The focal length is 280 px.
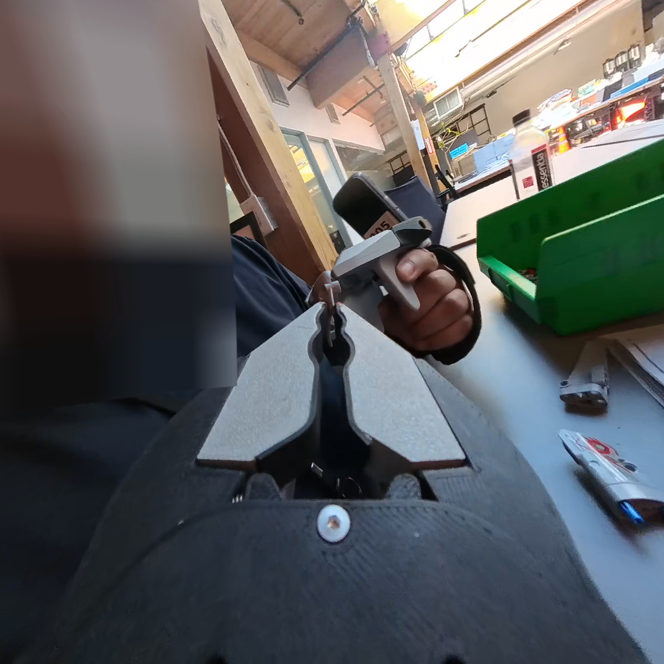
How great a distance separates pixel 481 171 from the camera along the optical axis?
10.679 feet

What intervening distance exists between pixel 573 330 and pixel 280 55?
5.500m

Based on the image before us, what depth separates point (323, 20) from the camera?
374.3 centimetres

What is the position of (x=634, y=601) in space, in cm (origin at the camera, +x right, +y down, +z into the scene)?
(12.5, 11.2, 11.6)

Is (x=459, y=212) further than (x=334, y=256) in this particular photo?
Yes

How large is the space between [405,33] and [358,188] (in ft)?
18.360

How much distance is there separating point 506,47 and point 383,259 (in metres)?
7.255

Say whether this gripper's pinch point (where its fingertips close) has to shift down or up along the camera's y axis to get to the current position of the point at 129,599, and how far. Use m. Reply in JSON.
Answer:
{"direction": "down", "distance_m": 0.053}

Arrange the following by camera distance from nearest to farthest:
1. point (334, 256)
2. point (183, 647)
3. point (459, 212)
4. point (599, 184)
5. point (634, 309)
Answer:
point (183, 647)
point (634, 309)
point (599, 184)
point (334, 256)
point (459, 212)

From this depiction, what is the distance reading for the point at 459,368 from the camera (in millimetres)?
298

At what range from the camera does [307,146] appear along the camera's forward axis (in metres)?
4.212

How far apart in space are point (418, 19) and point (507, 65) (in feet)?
7.307

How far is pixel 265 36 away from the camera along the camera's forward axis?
11.609 ft

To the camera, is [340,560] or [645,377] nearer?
[340,560]

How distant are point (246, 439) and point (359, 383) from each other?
36 mm

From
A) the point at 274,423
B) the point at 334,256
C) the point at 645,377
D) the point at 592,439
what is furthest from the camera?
the point at 334,256

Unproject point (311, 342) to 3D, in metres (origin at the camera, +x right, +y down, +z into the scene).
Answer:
(-0.008, 0.004, 0.104)

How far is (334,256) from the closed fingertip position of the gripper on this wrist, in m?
0.930

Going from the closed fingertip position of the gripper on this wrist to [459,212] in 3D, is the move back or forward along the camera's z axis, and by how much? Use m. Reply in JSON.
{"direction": "forward", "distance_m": 0.980}

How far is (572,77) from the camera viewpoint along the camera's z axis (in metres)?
4.635

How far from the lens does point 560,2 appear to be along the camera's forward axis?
4.357 meters

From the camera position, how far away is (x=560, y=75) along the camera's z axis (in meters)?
4.702

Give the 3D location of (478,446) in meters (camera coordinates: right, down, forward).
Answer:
(0.036, 0.028, 0.068)

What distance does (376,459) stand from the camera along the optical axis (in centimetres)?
6.9

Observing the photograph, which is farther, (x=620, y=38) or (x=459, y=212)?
(x=620, y=38)

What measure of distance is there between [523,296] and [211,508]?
1.024ft

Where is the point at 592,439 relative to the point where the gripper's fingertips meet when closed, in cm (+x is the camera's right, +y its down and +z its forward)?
(15.4, 7.7, 1.1)
